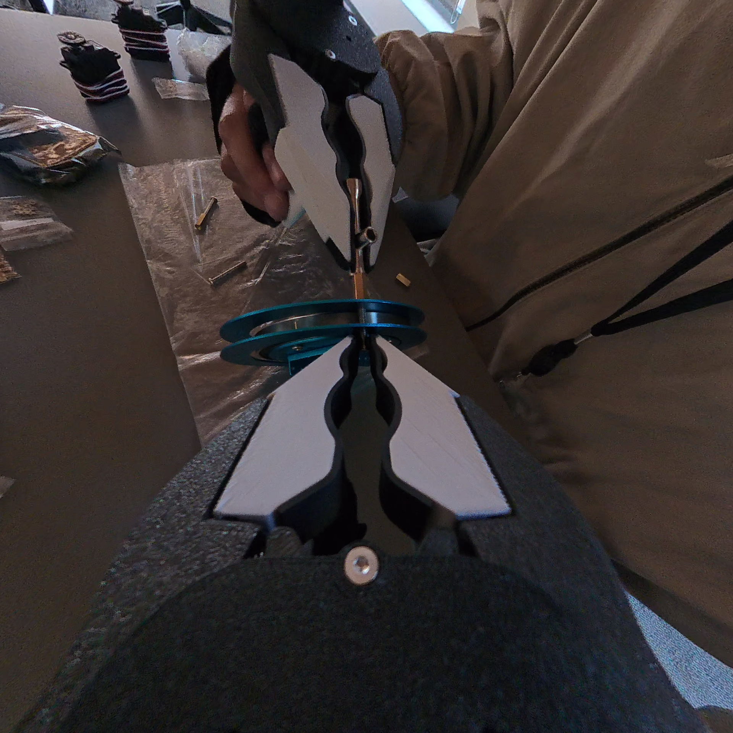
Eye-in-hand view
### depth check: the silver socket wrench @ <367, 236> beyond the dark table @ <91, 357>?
No

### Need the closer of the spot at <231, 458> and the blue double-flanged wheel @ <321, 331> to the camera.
The spot at <231, 458>

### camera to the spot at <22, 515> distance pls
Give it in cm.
16.7 centimetres

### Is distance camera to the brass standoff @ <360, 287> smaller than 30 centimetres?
Yes

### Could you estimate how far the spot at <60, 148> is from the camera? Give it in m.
0.263 metres

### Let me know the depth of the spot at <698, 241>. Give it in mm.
192 millimetres

